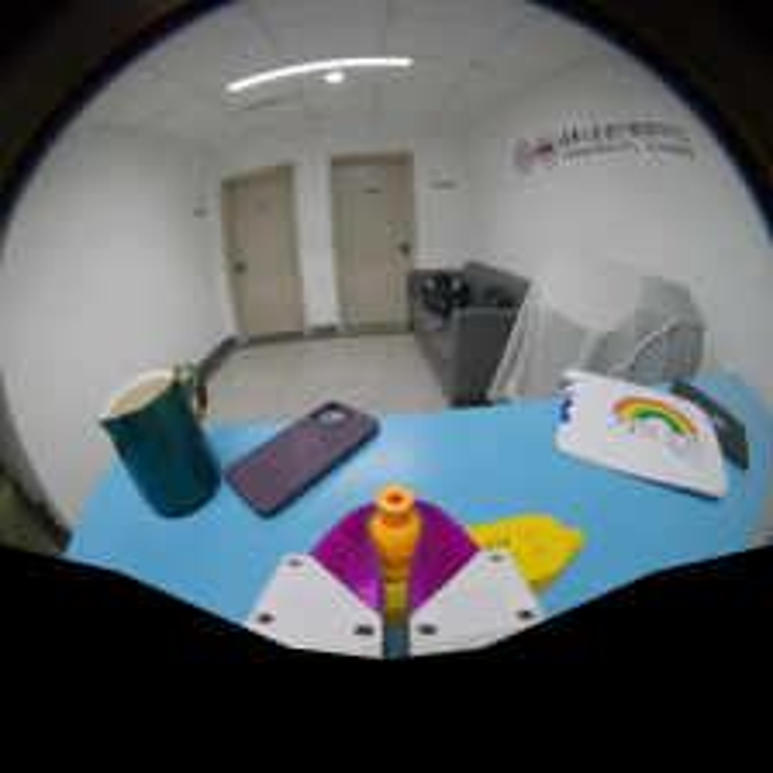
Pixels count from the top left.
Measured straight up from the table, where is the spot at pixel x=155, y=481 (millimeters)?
51 millimetres.
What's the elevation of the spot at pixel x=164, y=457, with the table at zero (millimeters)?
68 millimetres.
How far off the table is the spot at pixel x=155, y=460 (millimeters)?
69 millimetres.
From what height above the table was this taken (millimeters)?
203 millimetres.
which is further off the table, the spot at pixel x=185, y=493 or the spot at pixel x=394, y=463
The spot at pixel x=185, y=493.
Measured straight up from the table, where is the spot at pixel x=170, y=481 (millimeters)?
45 millimetres.
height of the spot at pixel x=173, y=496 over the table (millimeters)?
30 millimetres.
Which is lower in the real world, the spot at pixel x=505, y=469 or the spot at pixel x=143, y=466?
The spot at pixel x=505, y=469.
